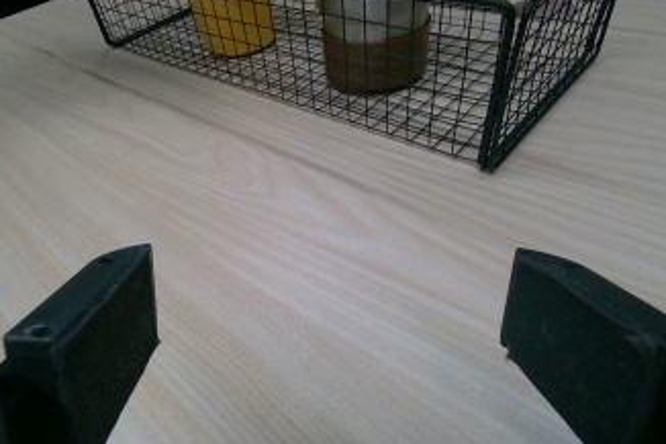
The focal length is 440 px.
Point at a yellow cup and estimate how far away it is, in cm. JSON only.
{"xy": [233, 17], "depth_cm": 33.3}
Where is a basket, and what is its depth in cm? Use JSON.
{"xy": [509, 46], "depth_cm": 17.0}
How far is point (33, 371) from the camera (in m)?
0.062
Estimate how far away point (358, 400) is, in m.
0.147
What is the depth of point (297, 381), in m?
0.155
